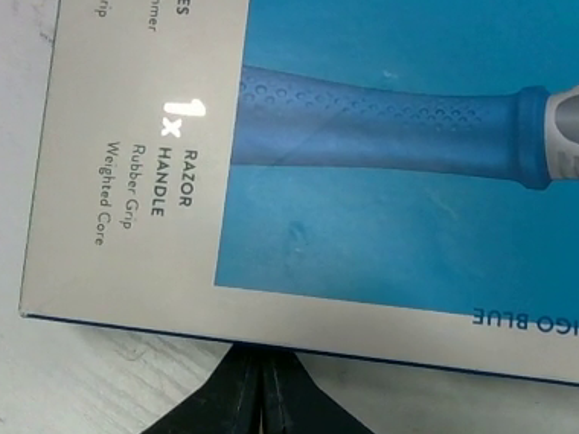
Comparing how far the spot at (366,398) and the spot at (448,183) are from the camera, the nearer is the spot at (448,183).
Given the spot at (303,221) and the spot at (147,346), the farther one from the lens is the spot at (147,346).
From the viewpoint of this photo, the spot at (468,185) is 12.1 cm away.
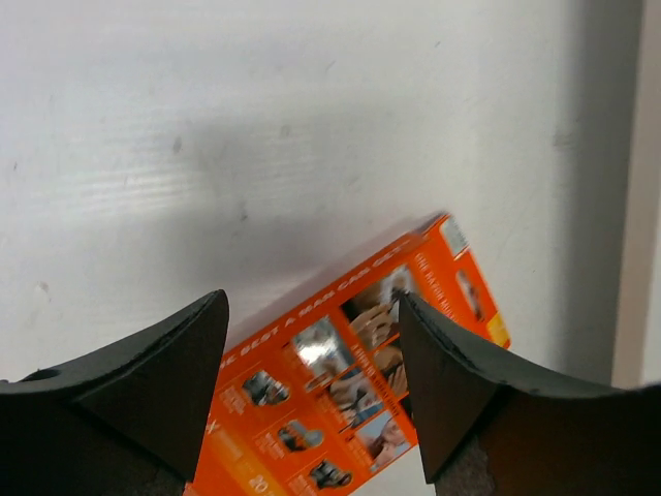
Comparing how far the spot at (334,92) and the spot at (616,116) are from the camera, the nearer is the spot at (334,92).
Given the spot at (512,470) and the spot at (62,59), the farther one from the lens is the spot at (62,59).
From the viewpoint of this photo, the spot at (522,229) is 24.5 cm away.
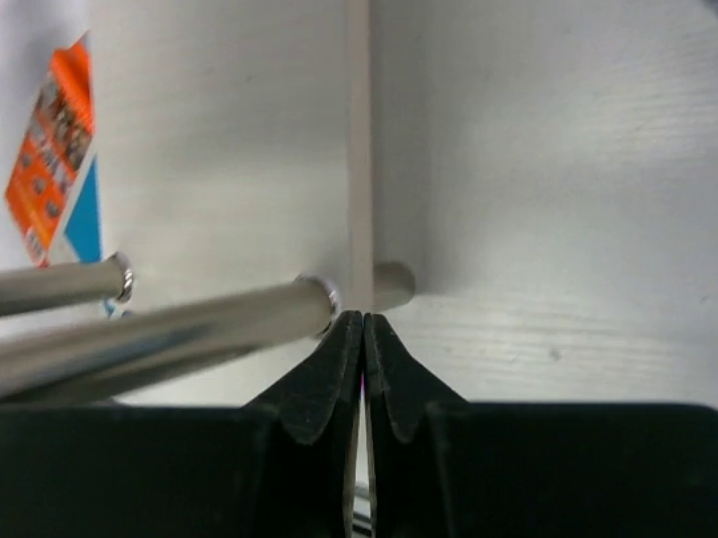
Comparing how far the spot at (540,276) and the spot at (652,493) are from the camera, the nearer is the spot at (652,493).
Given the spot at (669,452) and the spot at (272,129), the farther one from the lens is the spot at (272,129).
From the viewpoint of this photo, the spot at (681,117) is 19.5 cm away.
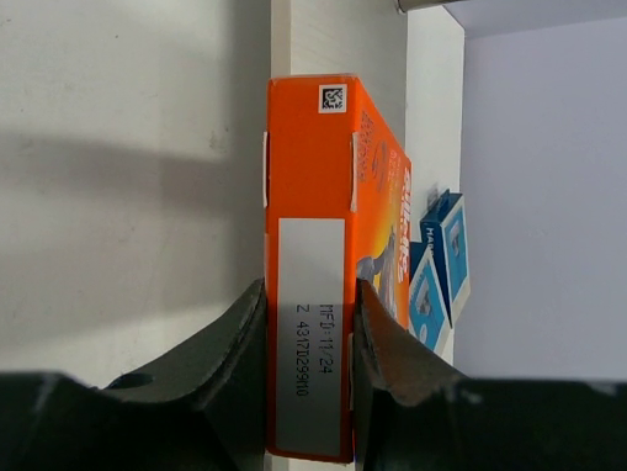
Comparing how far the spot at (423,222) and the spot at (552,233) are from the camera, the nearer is the spot at (423,222).
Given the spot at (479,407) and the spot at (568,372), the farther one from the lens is the spot at (568,372).
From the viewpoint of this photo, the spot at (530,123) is 85.2 cm away.
